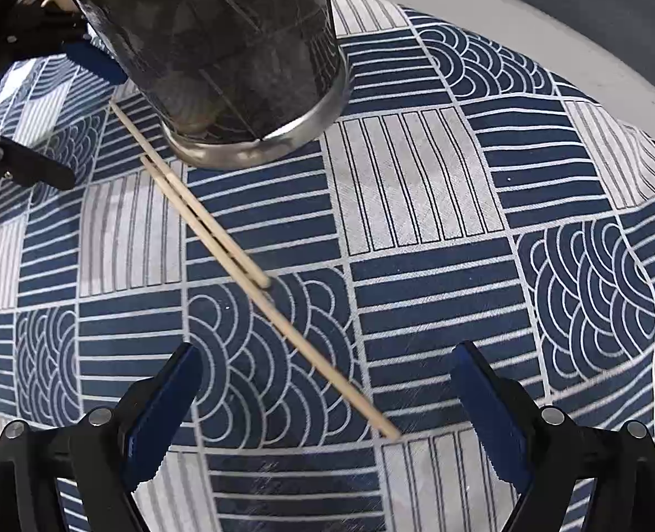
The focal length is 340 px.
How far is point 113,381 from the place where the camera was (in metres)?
0.138

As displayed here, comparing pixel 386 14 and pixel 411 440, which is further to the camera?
pixel 386 14

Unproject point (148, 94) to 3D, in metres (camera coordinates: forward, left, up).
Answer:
(0.126, 0.082, 0.078)

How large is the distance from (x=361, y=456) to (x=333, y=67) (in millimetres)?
176

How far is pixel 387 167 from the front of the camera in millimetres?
151

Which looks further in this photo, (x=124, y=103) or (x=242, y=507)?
(x=124, y=103)

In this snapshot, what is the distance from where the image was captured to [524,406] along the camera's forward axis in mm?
74

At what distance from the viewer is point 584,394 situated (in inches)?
4.38

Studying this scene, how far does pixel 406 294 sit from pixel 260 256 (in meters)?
0.064

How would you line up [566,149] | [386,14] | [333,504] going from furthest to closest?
[386,14] → [566,149] → [333,504]

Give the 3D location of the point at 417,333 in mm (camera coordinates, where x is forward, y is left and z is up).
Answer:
(130, -36, -27)

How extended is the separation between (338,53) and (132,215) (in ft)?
0.459

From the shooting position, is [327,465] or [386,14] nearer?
[327,465]

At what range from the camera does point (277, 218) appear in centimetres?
15.1

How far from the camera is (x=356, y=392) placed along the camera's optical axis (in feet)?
0.414

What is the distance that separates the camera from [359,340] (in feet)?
0.433

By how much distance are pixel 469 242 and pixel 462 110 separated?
7.4 centimetres

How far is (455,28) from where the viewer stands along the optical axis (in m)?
0.174

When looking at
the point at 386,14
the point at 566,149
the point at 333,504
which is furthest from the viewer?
the point at 386,14

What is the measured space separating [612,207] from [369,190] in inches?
5.25

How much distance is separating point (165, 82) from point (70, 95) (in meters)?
0.210

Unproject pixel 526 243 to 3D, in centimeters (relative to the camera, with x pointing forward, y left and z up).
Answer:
(13.3, -8.9, 0.9)

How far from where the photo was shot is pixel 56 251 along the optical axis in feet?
0.541
